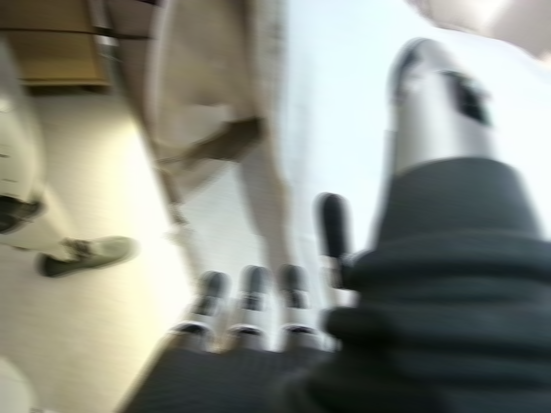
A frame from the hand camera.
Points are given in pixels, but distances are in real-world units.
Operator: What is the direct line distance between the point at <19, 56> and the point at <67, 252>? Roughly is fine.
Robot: It comes to 64 centimetres.
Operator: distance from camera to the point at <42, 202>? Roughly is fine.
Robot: It's 41 centimetres away.
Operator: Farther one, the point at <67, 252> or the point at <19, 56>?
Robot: The more distant is the point at <19, 56>.
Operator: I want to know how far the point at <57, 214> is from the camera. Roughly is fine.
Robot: Approximately 46 centimetres.
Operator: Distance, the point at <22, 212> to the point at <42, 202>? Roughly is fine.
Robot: Approximately 3 centimetres.
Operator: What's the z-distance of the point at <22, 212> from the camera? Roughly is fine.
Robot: That's 38 centimetres.
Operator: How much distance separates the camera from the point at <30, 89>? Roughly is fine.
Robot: Roughly 87 centimetres.
